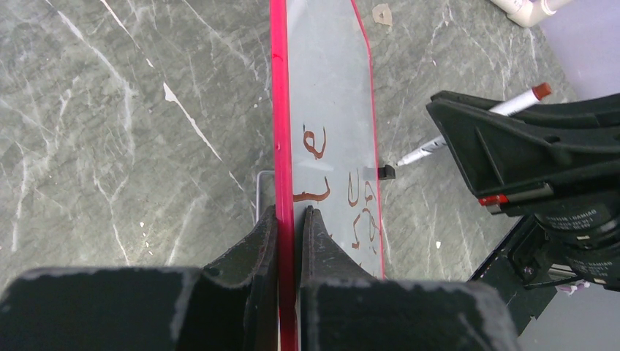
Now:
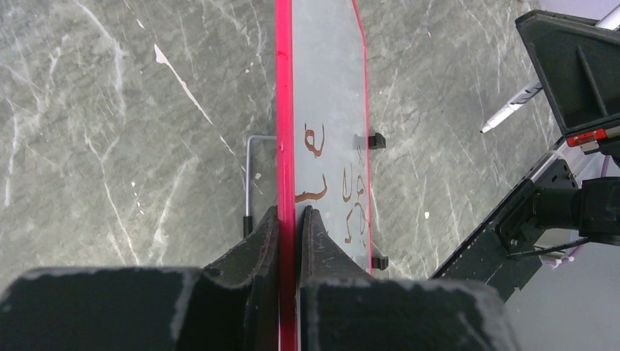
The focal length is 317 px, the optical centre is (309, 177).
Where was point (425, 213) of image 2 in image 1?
[437, 242]
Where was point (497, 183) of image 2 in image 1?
hidden
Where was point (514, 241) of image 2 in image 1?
[528, 269]
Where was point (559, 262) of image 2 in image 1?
[575, 288]
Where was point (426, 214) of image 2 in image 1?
[437, 244]
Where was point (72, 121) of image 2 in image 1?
[81, 163]
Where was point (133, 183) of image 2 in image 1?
[142, 224]
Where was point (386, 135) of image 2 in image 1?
[395, 165]
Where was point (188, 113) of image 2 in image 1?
[197, 150]
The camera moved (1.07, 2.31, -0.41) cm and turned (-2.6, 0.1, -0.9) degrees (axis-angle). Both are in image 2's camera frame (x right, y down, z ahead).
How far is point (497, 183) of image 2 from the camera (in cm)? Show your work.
Same point in image 1: hidden, so can't triangulate
Depth by eye ≈ 49.6 cm
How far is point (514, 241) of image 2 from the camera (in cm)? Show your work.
Same point in image 1: (528, 269)
Lens distortion: small
With the camera's turn undone = (528, 269) rotated by (2.6, -0.1, 0.9) degrees = (523, 257)
Disparity in y = 257 − 241 = 16 px
Pixels from centre = 257 − 177 = 80 px
Depth = (focal length × move down − pixels from centre × move ahead) / disparity = (317 × 2.31 − 80 × (-0.41)) / 16 = (732.27 − (-32.8)) / 16 = 765.07 / 16 = 47.8 cm
